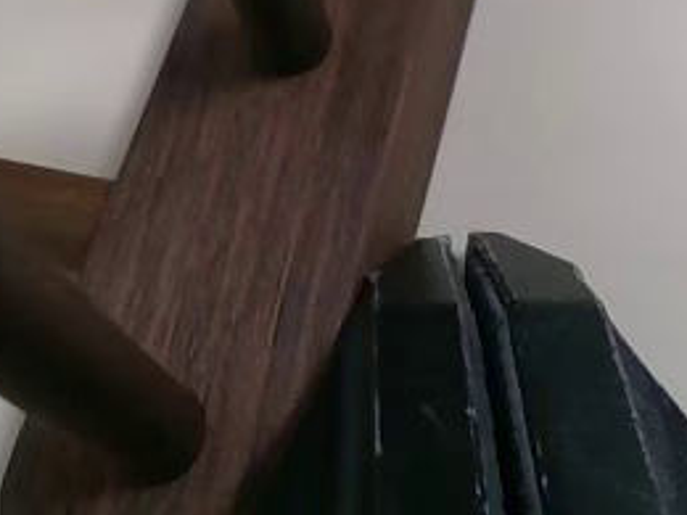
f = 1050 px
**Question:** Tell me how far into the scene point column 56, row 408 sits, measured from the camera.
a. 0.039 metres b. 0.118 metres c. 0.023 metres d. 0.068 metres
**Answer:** d.

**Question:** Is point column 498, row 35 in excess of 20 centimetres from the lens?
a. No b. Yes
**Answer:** a.

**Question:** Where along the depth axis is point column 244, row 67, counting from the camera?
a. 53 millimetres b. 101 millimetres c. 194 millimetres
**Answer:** b.

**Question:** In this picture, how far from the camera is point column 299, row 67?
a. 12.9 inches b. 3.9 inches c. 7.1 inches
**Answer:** b.

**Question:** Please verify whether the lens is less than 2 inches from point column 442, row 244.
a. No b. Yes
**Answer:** a.

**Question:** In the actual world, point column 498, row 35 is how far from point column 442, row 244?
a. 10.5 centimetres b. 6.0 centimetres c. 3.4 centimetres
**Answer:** c.

